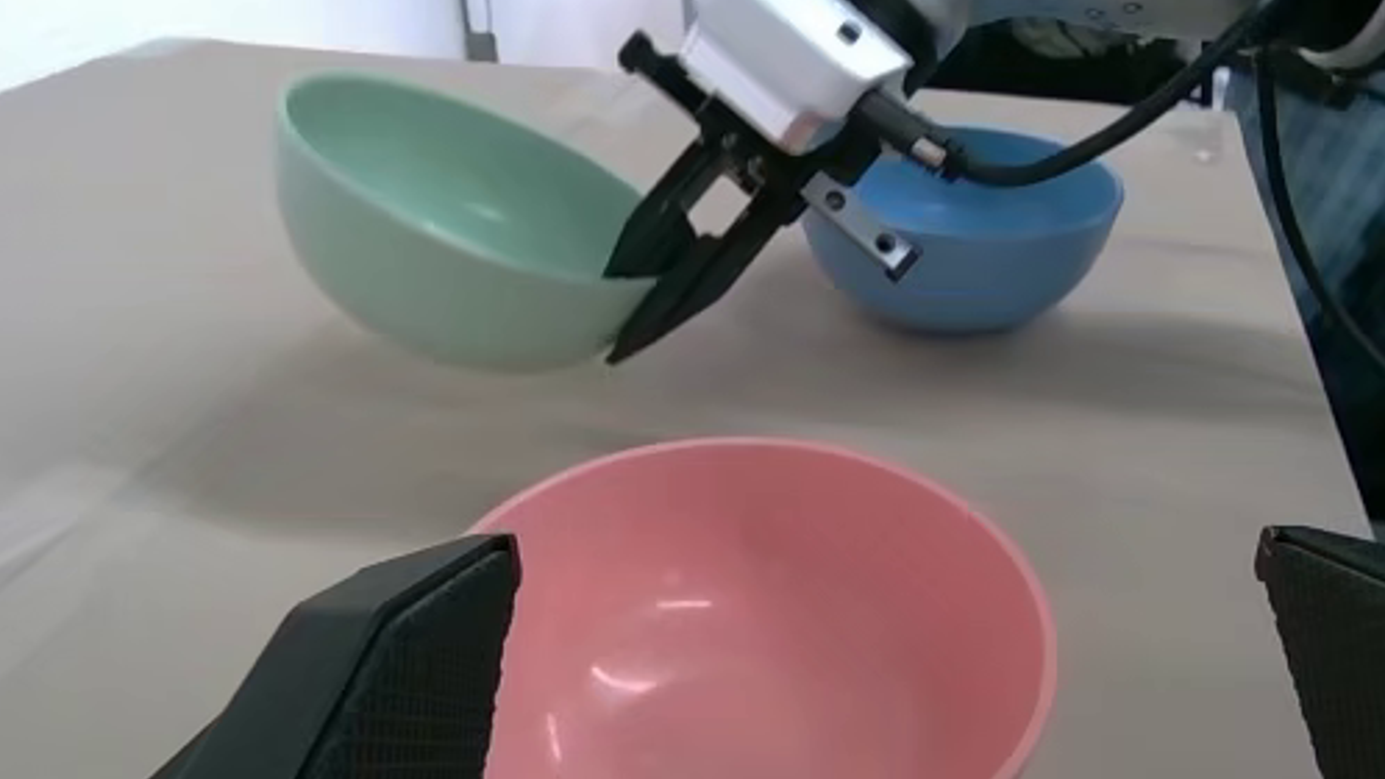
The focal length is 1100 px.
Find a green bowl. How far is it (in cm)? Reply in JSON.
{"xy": [471, 187], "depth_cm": 40.5}
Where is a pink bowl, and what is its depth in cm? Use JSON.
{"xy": [780, 683], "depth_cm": 27.1}
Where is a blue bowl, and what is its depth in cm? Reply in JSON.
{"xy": [1052, 232], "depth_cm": 41.7}
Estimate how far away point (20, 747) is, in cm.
26.1
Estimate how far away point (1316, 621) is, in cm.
9.1
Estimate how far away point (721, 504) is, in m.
0.28
